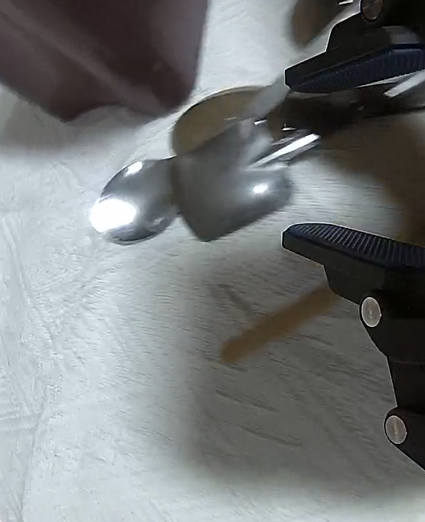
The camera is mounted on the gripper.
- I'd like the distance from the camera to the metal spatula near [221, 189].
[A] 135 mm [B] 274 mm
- A
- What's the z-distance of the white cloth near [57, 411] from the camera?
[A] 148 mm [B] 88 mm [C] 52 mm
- A
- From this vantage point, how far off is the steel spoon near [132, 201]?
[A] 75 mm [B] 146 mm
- B
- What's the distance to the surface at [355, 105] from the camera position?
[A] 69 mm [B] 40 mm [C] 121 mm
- C
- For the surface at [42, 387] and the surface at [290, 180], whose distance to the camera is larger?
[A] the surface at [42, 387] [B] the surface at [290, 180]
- A
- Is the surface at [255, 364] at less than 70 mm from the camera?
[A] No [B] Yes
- A
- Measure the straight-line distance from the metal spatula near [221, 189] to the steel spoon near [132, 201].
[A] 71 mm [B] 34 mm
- B
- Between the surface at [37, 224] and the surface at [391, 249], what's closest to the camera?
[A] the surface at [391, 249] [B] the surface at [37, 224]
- A
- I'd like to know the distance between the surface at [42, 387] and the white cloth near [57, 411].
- 12 mm
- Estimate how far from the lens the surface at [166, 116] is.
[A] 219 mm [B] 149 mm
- B
